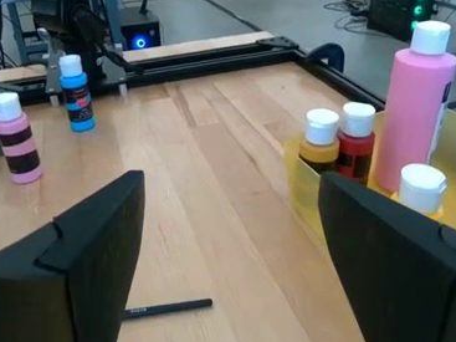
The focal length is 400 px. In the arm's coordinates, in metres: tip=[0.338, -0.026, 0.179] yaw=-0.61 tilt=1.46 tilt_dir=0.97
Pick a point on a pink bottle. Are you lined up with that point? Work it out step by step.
Pink bottle: at (425, 66)
Going straight down, the gripper lands: below the picture
Gap right in the picture ≈ 0.174 m
Gap up in the picture ≈ 0.228 m
Picture right, in the arm's axes = (cos(yaw), sin(yaw)) = (cos(-0.61), sin(-0.61)) = (0.820, -0.573)
Picture up, in the arm's axes = (-sin(yaw), cos(yaw)) = (0.573, 0.820)
Move = gap right × picture right + gap up × picture up = 0.174 × (0.820, -0.573) + 0.228 × (0.573, 0.820) = (0.273, 0.087) m
Target = tip + move = (0.338, -0.026) + (0.273, 0.087) = (0.611, 0.061) m
Distance to move = √(0.273² + 0.087²) = 0.287 m
Lined up (within 0.02 m)? 0.287 ≥ 0.02, so no
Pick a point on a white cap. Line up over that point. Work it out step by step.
White cap: at (433, 30)
Going straight down, the gripper lands: below the picture
Gap right in the picture ≈ 0.183 m
Gap up in the picture ≈ 0.240 m
Picture right, in the arm's axes = (cos(yaw), sin(yaw)) = (cos(-0.61), sin(-0.61)) = (0.820, -0.573)
Picture up, in the arm's axes = (-sin(yaw), cos(yaw)) = (0.573, 0.820)
Move = gap right × picture right + gap up × picture up = 0.183 × (0.820, -0.573) + 0.240 × (0.573, 0.820) = (0.288, 0.092) m
Target = tip + move = (0.338, -0.026) + (0.288, 0.092) = (0.626, 0.066) m
Distance to move = √(0.288² + 0.092²) = 0.302 m
Lined up already (within 0.02 m)? 0.302 ≥ 0.02, so no
